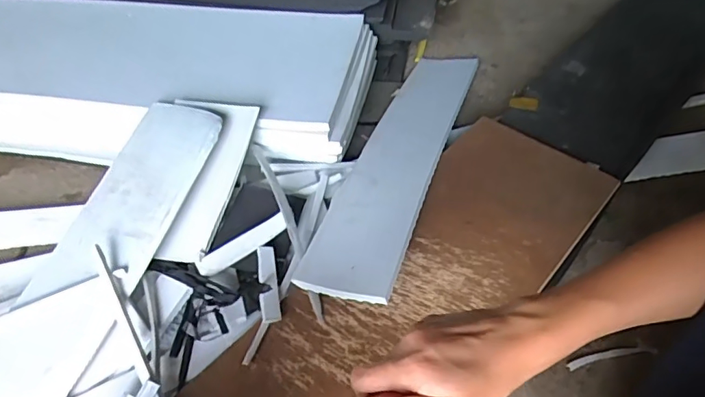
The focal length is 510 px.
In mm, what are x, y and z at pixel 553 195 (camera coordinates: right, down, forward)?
(281, -5, 685)

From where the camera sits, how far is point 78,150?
33.62 inches

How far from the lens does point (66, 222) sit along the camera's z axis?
2.583 ft

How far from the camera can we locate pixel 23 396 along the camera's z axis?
22.78 inches

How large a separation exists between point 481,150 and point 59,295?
568 mm

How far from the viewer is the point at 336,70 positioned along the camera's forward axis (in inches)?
31.15

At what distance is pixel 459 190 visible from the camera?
69.6 cm

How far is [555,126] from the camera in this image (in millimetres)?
763

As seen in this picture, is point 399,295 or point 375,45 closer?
point 399,295

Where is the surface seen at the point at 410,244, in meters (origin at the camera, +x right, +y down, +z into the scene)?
(0.075, 0.058, 0.643)

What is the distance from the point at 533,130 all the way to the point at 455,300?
0.321 m

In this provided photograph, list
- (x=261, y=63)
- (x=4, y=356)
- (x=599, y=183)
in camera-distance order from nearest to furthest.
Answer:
1. (x=4, y=356)
2. (x=599, y=183)
3. (x=261, y=63)

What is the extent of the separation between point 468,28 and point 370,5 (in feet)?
0.971

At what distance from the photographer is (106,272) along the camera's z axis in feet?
1.959

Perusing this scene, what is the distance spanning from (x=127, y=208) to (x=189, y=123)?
0.428ft

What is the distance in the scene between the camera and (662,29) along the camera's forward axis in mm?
1026

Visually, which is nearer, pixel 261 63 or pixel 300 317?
pixel 300 317

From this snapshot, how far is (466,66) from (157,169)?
23.73 inches

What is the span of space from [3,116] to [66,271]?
1.160 feet

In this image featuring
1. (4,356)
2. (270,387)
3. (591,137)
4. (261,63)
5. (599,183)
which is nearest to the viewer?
(270,387)

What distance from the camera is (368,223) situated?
64.3 cm

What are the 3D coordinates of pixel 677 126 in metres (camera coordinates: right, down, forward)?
(0.562, -0.124, 0.830)

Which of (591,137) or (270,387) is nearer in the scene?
(270,387)
